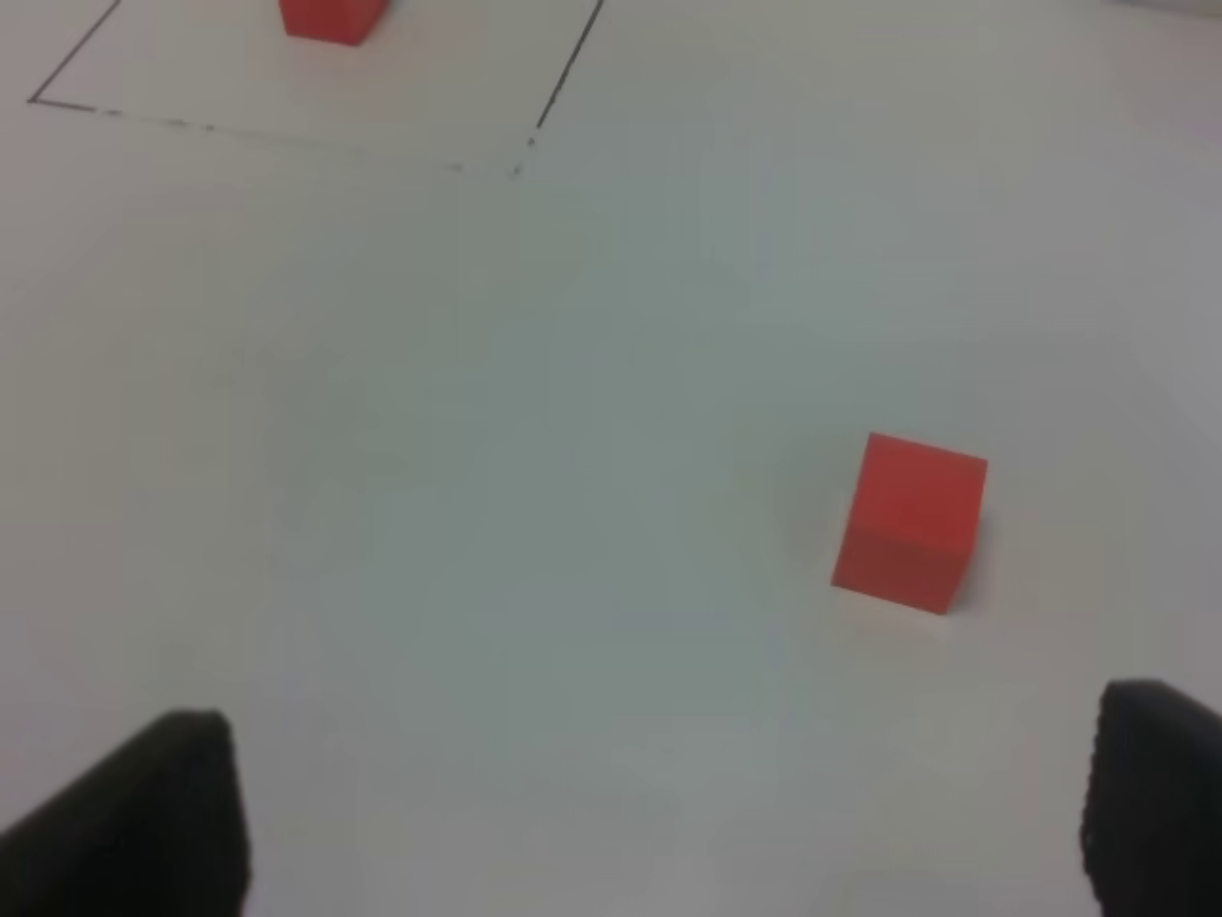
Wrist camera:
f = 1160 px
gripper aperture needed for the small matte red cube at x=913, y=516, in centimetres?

approx. 4.0 cm

